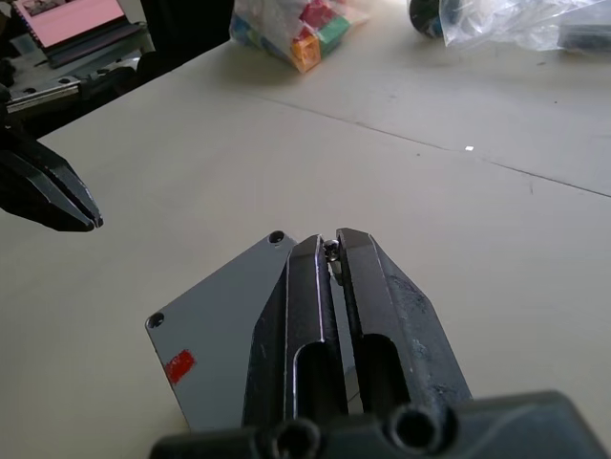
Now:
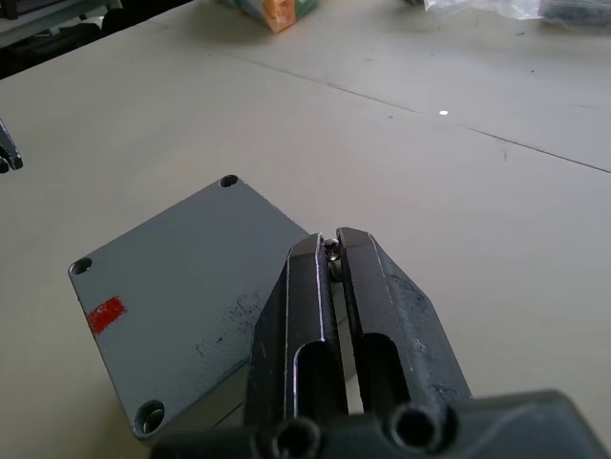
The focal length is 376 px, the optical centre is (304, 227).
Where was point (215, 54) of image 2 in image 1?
[246, 97]
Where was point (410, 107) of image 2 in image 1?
[436, 144]
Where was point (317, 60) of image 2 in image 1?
[343, 99]
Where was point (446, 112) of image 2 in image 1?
[471, 147]
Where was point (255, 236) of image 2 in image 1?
hidden
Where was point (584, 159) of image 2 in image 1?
out of view
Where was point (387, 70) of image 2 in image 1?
[411, 106]
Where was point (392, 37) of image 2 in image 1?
[414, 73]
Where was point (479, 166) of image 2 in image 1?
[507, 202]
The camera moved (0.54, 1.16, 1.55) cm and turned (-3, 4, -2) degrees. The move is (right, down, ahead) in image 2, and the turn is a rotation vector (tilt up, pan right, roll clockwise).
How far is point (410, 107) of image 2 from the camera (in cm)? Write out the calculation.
Match in image 1: (436, 144)
Lens distortion: small
Corrected for the turn = (436, 144) rotated by (3, -4, 2) degrees = (412, 129)
Shift in y = 129 - 107 = 22 px
Pixels from centre = 129 - 227 = -98 px
Depth = (focal length * move down - pixels from centre * move ahead) / shift = (376 * 1.16 - (-98) * 1.55) / 22 = (436.16 - (-151.9)) / 22 = 588.06 / 22 = 26.7 cm
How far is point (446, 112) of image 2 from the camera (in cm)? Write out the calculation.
Match in image 1: (471, 147)
Lens distortion: small
Corrected for the turn = (471, 147) rotated by (3, -4, 2) degrees = (445, 134)
Shift in y = 134 - 112 = 22 px
Pixels from centre = 134 - 227 = -93 px
Depth = (focal length * move down - pixels from centre * move ahead) / shift = (376 * 1.16 - (-93) * 1.55) / 22 = (436.16 - (-144.15)) / 22 = 580.31 / 22 = 26.4 cm
